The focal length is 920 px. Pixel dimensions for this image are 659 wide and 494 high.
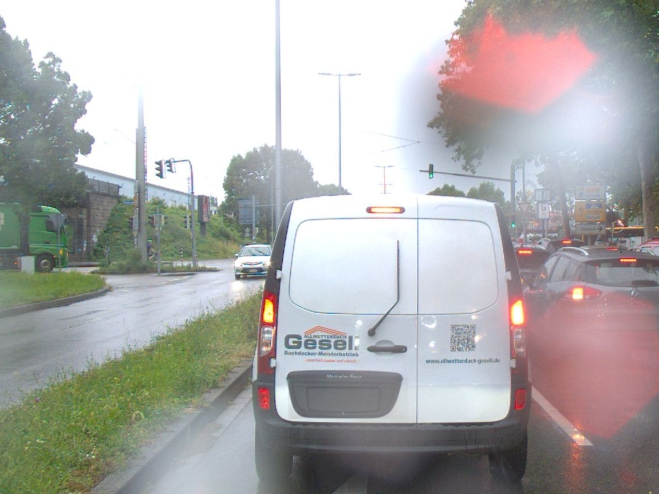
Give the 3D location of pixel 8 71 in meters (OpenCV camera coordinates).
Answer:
(-10.74, -5.65, 32.10)

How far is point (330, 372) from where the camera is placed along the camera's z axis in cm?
548

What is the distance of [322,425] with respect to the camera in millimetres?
5428

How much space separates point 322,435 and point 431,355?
783 mm

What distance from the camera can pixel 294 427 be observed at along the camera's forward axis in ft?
17.8

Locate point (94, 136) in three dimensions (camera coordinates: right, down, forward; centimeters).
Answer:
(-799, -359, 3234)

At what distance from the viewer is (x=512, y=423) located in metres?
5.41

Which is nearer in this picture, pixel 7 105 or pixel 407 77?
pixel 407 77

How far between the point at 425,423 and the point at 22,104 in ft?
93.6

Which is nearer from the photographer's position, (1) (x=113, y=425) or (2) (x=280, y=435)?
(2) (x=280, y=435)

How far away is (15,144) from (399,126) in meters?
29.0

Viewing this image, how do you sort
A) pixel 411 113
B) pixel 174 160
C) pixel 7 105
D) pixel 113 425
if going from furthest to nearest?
1. pixel 174 160
2. pixel 7 105
3. pixel 113 425
4. pixel 411 113

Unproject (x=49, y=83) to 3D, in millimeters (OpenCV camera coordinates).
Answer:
(-9342, -5232, 31879)

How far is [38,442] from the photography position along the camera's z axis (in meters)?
6.11

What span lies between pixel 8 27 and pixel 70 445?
95.8 feet

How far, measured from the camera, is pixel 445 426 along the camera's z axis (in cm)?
542

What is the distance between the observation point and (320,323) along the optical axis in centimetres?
549

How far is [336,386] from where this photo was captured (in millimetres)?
5469

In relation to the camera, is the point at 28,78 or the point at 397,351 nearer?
the point at 397,351

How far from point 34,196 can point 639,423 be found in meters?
26.7

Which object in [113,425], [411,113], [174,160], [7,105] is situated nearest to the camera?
[411,113]

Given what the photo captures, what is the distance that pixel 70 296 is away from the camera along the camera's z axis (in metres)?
29.3

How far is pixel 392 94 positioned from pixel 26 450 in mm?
2983
